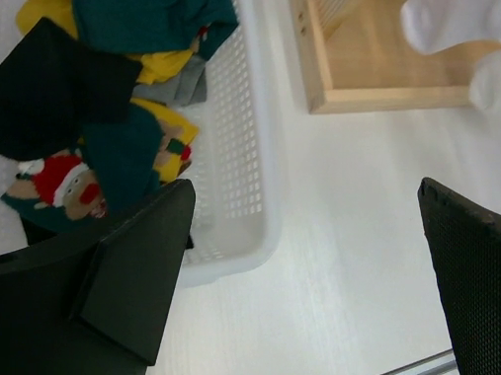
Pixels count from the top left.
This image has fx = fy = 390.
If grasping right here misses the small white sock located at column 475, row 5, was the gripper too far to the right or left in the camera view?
Left
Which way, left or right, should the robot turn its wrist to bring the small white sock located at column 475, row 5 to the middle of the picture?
Right
